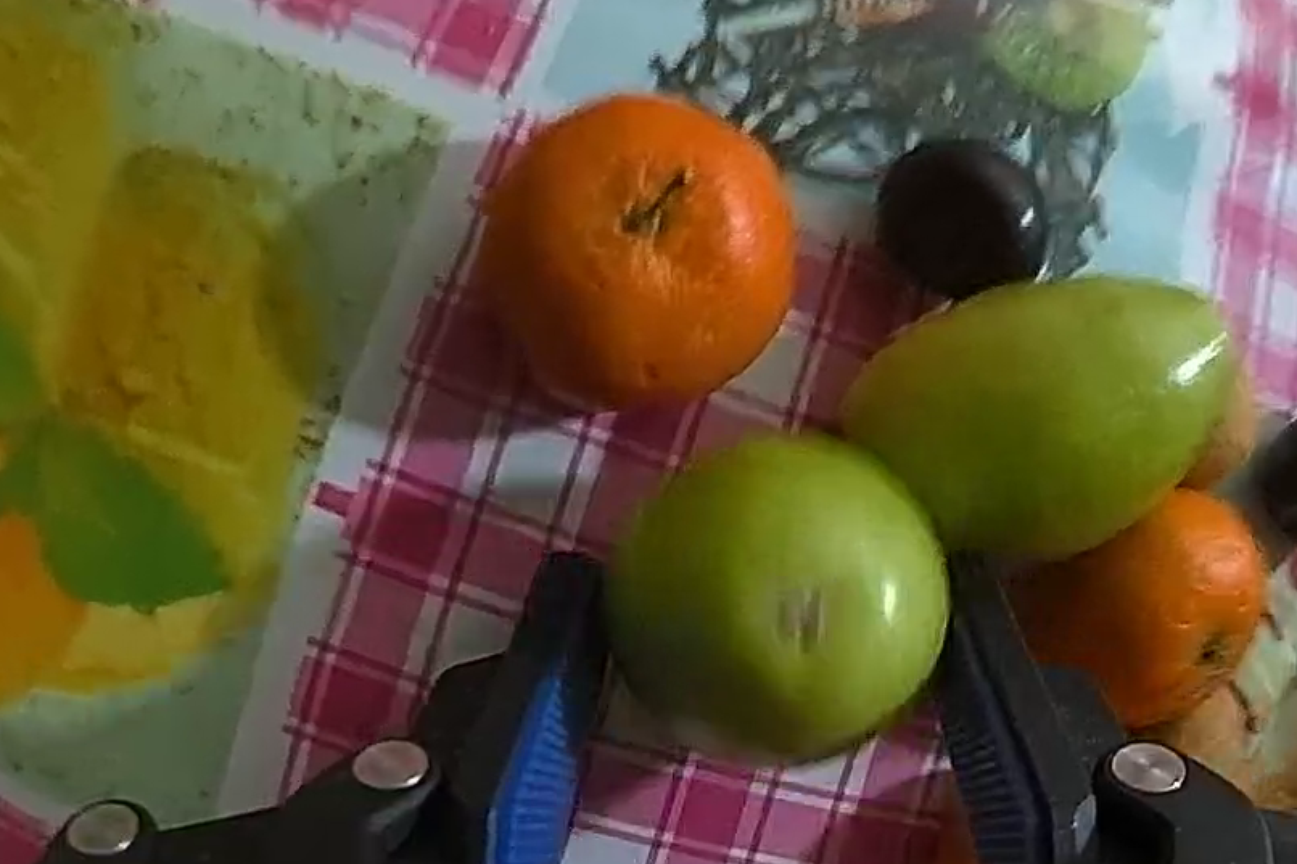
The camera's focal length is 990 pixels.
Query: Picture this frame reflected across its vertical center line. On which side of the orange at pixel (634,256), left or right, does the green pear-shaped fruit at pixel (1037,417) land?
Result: Left
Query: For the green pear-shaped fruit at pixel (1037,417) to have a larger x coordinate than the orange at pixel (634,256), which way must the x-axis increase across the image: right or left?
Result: Right
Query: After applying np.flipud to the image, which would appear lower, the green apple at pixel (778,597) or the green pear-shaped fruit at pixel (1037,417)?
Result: The green pear-shaped fruit
